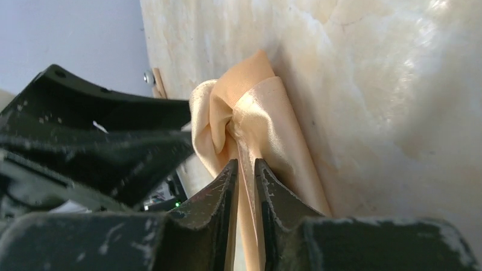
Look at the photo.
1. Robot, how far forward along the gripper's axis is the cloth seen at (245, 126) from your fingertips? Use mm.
Estimated 8 mm.
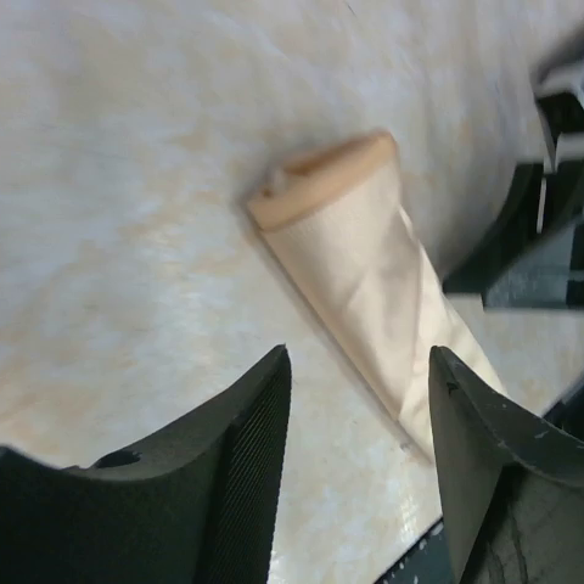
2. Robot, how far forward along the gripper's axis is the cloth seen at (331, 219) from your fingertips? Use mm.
Estimated 111 mm.
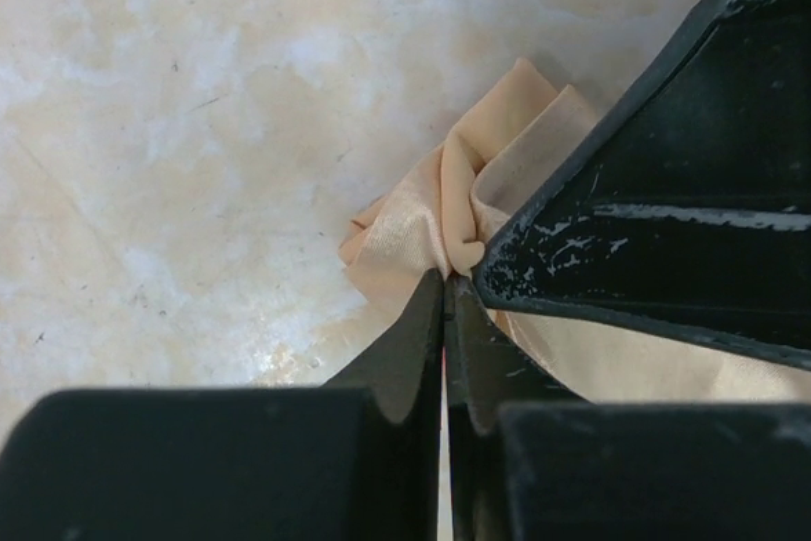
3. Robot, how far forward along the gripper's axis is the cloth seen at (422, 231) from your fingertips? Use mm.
Estimated 8 mm.
